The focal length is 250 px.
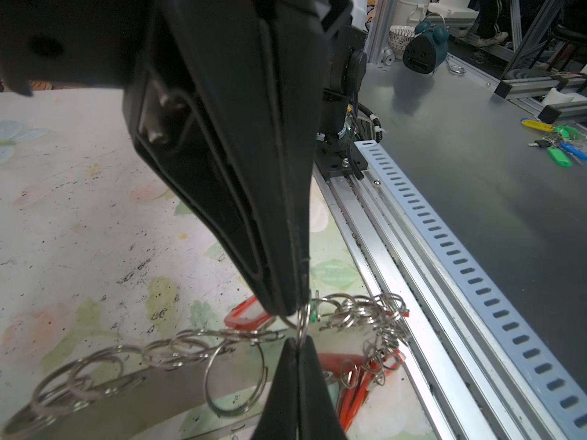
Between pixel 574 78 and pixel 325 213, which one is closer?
pixel 325 213

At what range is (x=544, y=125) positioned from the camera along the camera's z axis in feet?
1.48

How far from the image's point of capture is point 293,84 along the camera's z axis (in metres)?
0.07

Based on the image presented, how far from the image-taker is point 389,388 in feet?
0.63

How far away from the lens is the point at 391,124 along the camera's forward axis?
44.3cm

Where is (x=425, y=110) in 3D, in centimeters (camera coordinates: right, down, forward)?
(26.5, -20.5, 48.2)

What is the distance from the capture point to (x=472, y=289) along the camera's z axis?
0.812ft

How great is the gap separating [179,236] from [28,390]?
5.73 inches

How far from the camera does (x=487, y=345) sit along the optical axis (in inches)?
8.46

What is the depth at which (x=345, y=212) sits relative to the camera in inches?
12.35

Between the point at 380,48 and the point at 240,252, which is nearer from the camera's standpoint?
the point at 240,252

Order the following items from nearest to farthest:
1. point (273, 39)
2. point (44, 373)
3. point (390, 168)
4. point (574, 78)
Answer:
point (273, 39) → point (44, 373) → point (390, 168) → point (574, 78)

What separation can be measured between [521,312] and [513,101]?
1.714 feet

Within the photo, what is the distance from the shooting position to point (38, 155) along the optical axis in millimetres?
345

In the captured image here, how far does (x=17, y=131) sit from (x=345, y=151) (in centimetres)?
49.4

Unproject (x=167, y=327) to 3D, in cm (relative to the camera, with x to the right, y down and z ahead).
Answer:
(-10.5, 8.4, 21.3)

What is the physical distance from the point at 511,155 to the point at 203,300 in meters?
0.51

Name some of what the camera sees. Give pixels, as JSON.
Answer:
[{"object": "keyring", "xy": [169, 365]}]
